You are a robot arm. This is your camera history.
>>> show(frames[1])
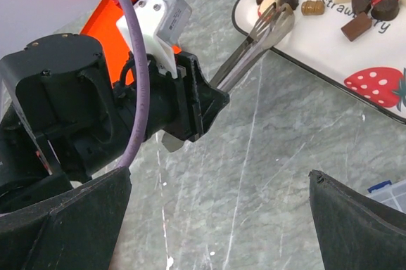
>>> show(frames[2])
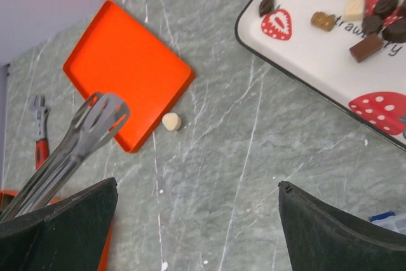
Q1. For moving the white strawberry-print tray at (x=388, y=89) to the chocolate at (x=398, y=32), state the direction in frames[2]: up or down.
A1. up

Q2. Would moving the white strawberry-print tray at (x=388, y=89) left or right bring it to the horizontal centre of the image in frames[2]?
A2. left

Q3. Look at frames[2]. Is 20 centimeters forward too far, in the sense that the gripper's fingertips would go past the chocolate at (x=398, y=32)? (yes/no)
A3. no

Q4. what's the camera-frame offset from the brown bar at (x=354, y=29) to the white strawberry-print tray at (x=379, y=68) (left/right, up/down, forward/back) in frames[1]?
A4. 2.9 centimeters right, then 5.5 centimeters down, then 1.0 centimeters back

